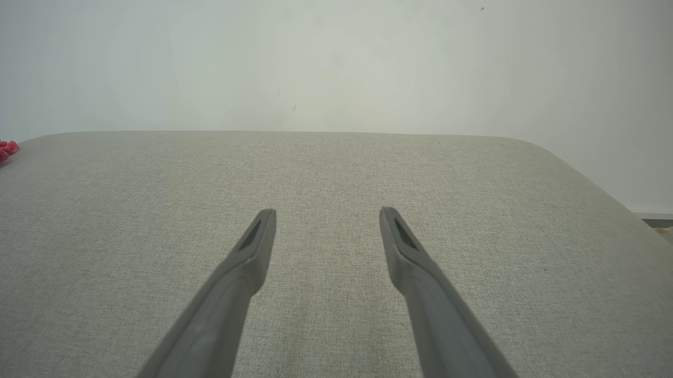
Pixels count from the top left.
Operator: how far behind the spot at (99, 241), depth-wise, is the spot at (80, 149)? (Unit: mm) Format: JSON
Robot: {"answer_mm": 161}
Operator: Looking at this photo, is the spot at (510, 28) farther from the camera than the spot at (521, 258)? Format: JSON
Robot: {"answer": true}
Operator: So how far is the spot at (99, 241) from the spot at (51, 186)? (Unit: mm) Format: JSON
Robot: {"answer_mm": 166}
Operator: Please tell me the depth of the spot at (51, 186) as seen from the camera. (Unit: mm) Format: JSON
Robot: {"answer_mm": 307}
